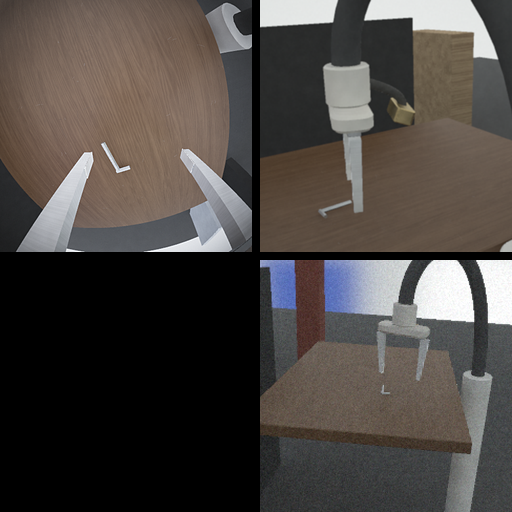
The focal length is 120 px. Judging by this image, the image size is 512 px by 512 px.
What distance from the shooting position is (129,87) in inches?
5.65

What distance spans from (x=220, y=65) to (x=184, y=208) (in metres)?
0.336

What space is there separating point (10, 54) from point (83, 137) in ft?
0.668

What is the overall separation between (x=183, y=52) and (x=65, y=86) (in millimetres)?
165

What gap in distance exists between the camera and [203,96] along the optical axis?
0.484 feet

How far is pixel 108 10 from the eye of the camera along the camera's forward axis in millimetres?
105

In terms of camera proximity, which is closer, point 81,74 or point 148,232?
point 81,74

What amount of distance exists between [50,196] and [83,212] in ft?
0.310

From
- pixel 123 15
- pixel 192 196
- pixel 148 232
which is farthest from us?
pixel 148 232

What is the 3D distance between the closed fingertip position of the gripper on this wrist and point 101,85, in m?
0.096

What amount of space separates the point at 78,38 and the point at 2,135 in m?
0.255

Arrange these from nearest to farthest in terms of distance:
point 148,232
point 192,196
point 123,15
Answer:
point 123,15 → point 192,196 → point 148,232

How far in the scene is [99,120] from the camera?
15.8cm

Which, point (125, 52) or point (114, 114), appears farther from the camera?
point (114, 114)

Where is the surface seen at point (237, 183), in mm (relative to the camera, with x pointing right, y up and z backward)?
(1130, -568, -742)

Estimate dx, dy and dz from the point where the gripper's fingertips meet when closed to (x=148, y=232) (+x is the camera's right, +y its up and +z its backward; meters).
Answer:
(0.416, -1.878, -1.403)

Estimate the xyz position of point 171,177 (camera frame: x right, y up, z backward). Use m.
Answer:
(0.085, -0.095, -0.198)

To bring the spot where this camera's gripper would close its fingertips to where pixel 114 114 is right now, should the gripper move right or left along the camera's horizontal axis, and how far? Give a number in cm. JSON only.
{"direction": "left", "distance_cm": 2.9}

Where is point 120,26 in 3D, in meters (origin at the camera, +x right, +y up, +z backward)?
(-0.005, 0.125, -0.115)

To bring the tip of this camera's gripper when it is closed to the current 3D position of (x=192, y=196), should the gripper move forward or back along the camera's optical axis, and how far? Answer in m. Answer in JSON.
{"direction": "forward", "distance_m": 0.098}

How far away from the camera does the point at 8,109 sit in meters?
0.145

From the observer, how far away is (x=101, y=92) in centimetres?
14.5

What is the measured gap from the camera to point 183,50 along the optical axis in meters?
0.126

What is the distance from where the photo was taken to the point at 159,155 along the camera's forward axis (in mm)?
179

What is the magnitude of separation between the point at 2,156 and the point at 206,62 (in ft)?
1.531

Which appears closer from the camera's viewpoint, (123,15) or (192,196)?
(123,15)

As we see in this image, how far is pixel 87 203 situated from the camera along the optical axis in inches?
8.85
